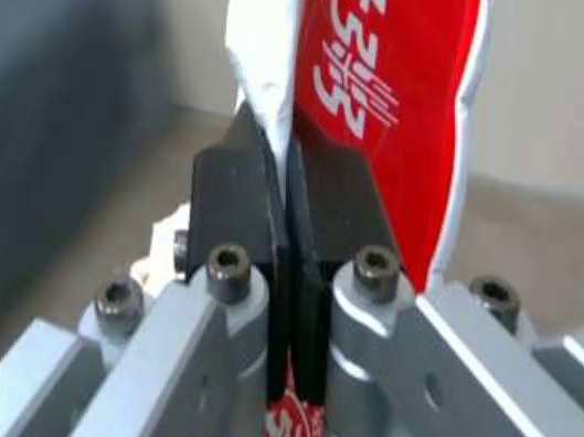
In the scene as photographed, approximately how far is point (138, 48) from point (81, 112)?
0.172m

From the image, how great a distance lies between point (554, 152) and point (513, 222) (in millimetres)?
92

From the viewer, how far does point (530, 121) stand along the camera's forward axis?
79.2 cm

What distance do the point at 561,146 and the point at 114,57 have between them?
68.2 centimetres

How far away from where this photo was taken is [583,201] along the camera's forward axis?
810 millimetres

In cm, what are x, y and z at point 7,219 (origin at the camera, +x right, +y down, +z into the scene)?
(-40.5, 0.2, 73.4)

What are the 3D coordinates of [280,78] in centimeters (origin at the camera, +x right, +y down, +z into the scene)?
(-0.3, -2.2, 11.6)

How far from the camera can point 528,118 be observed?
79.2 cm

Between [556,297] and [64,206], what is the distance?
708mm

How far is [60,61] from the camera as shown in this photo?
767 millimetres

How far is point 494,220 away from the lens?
0.811 meters

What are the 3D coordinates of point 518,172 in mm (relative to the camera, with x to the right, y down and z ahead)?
(330, -53, 838)

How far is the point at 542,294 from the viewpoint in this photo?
2.371ft

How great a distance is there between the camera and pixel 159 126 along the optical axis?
106.9 centimetres

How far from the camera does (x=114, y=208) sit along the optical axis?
0.948 m

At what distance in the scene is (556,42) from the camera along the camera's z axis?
72.5 centimetres

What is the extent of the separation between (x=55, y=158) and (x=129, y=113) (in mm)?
176
